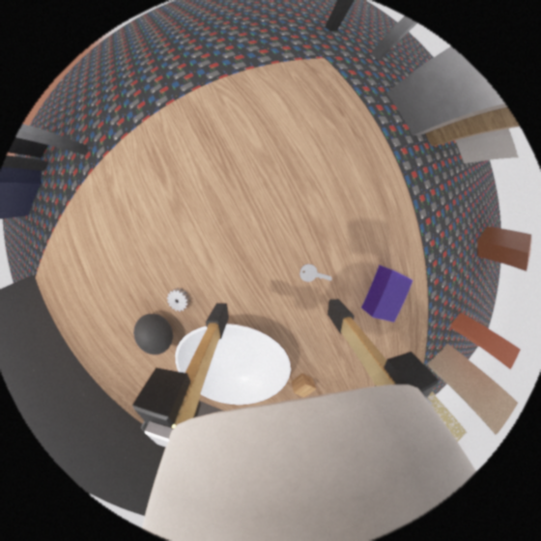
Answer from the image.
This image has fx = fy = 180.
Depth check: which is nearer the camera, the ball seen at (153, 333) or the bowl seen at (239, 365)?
the ball

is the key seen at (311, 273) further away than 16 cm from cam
yes

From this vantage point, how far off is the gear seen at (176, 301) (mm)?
approx. 239 mm

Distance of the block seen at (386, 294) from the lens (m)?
approx. 0.239 m

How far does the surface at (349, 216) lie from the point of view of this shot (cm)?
approx. 24.2 cm

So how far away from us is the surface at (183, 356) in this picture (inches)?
approx. 9.2 in

